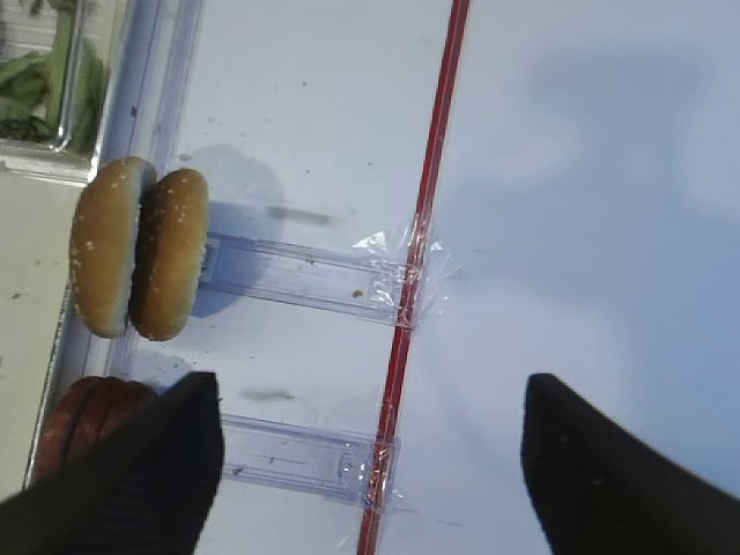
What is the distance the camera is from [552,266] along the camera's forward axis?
354 millimetres

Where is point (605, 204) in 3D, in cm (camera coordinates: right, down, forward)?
(14.6, -3.5, 35.7)

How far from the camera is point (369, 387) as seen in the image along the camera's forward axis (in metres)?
0.346

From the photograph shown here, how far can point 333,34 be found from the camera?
0.358 m

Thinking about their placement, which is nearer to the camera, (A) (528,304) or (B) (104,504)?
(B) (104,504)

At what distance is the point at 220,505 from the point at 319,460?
6.4 centimetres

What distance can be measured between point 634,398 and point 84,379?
31.8 centimetres

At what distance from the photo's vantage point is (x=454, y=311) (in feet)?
1.150

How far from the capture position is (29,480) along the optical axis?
332 millimetres

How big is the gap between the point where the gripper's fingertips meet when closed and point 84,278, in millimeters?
182

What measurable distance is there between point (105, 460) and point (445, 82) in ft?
1.055

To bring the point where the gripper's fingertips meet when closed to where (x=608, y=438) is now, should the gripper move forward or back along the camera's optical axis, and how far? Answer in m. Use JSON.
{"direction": "back", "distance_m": 0.030}

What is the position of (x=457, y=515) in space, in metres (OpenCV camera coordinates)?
(0.051, 0.154, 0.343)

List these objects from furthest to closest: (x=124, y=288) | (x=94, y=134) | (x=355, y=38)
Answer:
(x=355, y=38), (x=94, y=134), (x=124, y=288)

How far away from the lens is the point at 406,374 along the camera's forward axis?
34.7cm

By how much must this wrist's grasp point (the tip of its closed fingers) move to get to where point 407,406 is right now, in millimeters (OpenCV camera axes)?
(21, 57, 227)

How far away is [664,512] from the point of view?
0.229 ft

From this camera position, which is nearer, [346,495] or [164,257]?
[164,257]

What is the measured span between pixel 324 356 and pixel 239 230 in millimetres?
94

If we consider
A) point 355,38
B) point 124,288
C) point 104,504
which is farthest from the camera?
point 355,38

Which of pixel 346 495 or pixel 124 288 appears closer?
pixel 124 288

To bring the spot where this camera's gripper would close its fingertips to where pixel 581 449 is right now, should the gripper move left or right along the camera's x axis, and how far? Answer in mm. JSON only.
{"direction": "right", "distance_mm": 33}

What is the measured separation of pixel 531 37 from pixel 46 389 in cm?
36.3

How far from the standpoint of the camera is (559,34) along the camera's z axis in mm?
362

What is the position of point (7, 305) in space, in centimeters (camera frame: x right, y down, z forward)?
(-21.9, 2.7, 34.1)

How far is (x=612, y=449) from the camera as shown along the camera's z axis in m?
0.086

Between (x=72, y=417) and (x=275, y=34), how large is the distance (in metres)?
0.249
